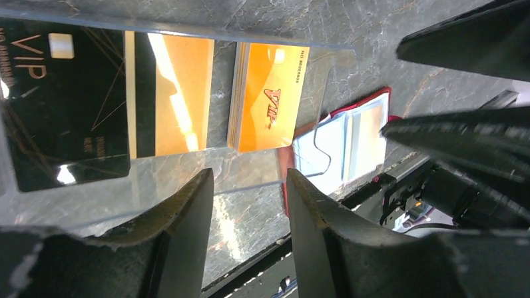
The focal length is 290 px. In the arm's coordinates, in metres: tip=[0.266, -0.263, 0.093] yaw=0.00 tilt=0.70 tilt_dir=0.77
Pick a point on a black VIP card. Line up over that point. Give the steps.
Black VIP card: at (59, 67)
Where the gripper would land: (192, 125)
Offset right in the image ≈ -0.072 m
Offset up in the image ≈ 0.053 m
Image right, in the arm's axes = (cos(yaw), sin(yaw)) = (cos(0.00), sin(0.00)) = (1.000, 0.000)
Image up, in the arm's axes = (-sin(yaw), cos(yaw)) = (0.000, 1.000)
Move = offset right * image right + offset up * image up = -0.072 * (1.000, 0.000) + 0.053 * (0.000, 1.000) = (-0.072, 0.053) m
New position = tip + move = (0.266, -0.263) + (-0.072, 0.053) = (0.194, -0.210) m
Length of the move = sqrt((-0.072)^2 + 0.053^2) = 0.089 m
Lined up already (within 0.02 m)? 0.089 >= 0.02, so no
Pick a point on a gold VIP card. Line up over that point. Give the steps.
Gold VIP card: at (269, 71)
Where the gripper would land: (192, 125)
Offset right in the image ≈ 0.056 m
Offset up in the image ≈ 0.037 m
Image right, in the arm's axes = (cos(yaw), sin(yaw)) = (cos(0.00), sin(0.00)) = (1.000, 0.000)
Image up, in the arm's axes = (-sin(yaw), cos(yaw)) = (0.000, 1.000)
Move = offset right * image right + offset up * image up = 0.056 * (1.000, 0.000) + 0.037 * (0.000, 1.000) = (0.056, 0.037) m
New position = tip + move = (0.266, -0.263) + (0.056, 0.037) = (0.322, -0.226) m
Length of the move = sqrt(0.056^2 + 0.037^2) = 0.067 m
Lined up already (within 0.02 m)? 0.067 >= 0.02, so no
